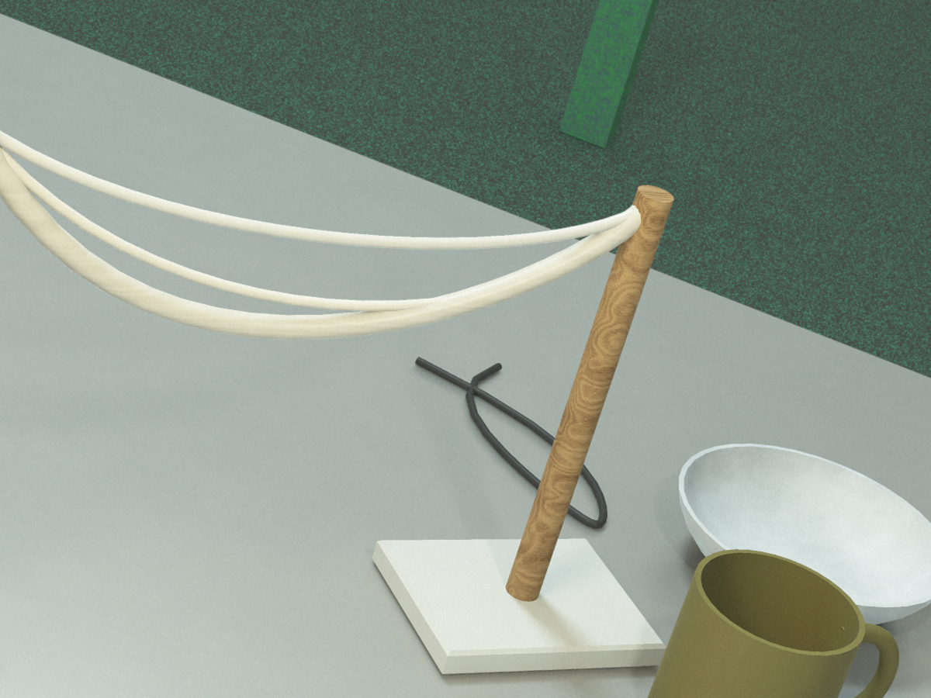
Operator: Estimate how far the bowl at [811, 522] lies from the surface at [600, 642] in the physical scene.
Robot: 24 cm
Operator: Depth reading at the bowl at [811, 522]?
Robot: 133 cm
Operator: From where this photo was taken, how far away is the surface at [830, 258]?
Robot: 388 cm
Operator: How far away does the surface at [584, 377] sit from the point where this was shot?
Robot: 110 cm
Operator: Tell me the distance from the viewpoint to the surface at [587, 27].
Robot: 468 cm
